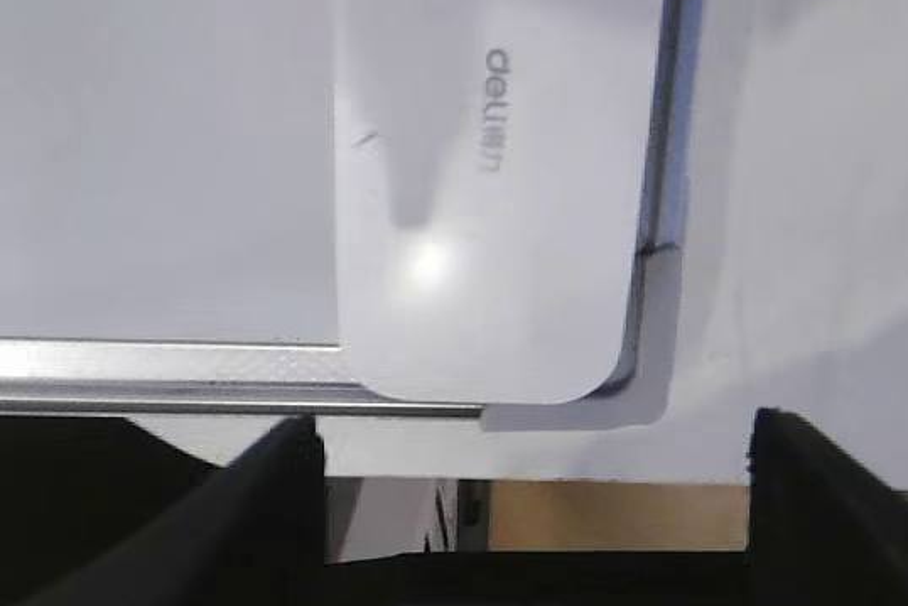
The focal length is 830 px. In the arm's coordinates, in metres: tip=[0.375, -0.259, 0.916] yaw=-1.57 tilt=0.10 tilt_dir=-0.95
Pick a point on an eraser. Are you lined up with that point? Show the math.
Eraser: pixel (490, 173)
Going straight down, the gripper lands at: (510, 315)
Error right in the picture ≈ -0.004 m
Error up in the picture ≈ 0.031 m
Picture right, in the arm's axes = (cos(yaw), sin(yaw)) = (cos(-1.57), sin(-1.57)) = (0.001, -1.000)
Picture up, in the arm's axes = (-sin(yaw), cos(yaw)) = (1.000, 0.001)
Move = error right · picture right + error up · picture up = -0.004 · (0.001, -1.000) + 0.031 · (1.000, 0.001) = (0.031, 0.004) m
New position = tip + move = (0.375, -0.259) + (0.031, 0.004) = (0.406, -0.255) m
Length of the move = √(0.031² + 0.004²) = 0.031 m
Lined up (within 0.02 m)? 0.031 ≥ 0.02, so no
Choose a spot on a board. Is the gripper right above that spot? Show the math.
Board: pixel (167, 122)
Going straight down, the gripper lands at: (510, 315)
Error right in the picture ≈ -0.076 m
Error up in the picture ≈ 0.034 m
Picture right, in the arm's axes = (cos(yaw), sin(yaw)) = (cos(-1.57), sin(-1.57)) = (0.001, -1.000)
Picture up, in the arm's axes = (-sin(yaw), cos(yaw)) = (1.000, 0.001)
Move = error right · picture right + error up · picture up = -0.076 · (0.001, -1.000) + 0.034 · (1.000, 0.001) = (0.034, 0.076) m
New position = tip + move = (0.375, -0.259) + (0.034, 0.076) = (0.409, -0.183) m
Length of the move = √(0.034² + 0.076²) = 0.083 m
Lined up (within 0.02 m)? 0.083 ≥ 0.02, so no
